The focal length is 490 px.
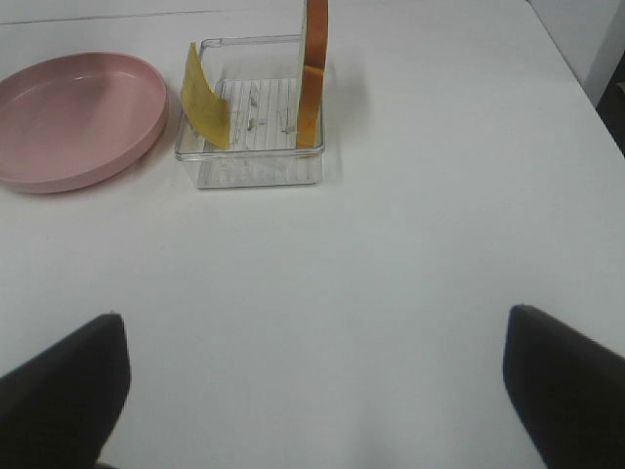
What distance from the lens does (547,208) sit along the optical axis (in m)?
0.424

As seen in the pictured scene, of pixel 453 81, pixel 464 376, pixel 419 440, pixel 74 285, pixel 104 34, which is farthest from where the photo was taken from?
pixel 104 34

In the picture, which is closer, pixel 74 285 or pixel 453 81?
pixel 74 285

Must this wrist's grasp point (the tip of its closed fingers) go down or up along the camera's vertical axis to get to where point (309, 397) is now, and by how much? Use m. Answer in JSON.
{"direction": "down", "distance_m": 0.091}

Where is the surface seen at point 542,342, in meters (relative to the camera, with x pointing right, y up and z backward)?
(0.048, -0.026, -0.103)

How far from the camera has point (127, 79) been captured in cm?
57.0

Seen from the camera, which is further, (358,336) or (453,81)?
(453,81)

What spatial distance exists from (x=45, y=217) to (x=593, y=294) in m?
0.468

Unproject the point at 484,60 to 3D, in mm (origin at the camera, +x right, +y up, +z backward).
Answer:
(198, 181, -566)

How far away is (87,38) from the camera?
654 millimetres

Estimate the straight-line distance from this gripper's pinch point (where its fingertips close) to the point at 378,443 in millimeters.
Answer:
225

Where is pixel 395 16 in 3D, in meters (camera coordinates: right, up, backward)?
(0.107, 0.262, -0.639)

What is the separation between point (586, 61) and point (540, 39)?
0.290 feet

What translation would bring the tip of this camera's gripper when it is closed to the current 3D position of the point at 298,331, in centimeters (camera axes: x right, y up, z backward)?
(-1.1, -5.4, -24.4)

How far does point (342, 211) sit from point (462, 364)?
164mm

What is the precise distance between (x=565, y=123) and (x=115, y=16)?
59.2 centimetres

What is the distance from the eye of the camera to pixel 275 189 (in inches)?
18.08

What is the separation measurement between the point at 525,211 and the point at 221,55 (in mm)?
361

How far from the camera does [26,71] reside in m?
0.558

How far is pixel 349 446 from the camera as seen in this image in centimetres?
31.2

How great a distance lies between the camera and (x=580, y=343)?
9.7cm

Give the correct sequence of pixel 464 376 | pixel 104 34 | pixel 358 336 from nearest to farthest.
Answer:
pixel 464 376
pixel 358 336
pixel 104 34

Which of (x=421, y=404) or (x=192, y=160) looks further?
(x=192, y=160)

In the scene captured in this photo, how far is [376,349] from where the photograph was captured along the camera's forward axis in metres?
0.351

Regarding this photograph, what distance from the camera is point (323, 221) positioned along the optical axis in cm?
43.1

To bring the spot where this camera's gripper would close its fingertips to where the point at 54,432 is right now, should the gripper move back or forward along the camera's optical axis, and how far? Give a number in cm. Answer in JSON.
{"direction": "back", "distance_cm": 3.2}

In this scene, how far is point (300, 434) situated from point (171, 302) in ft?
0.475
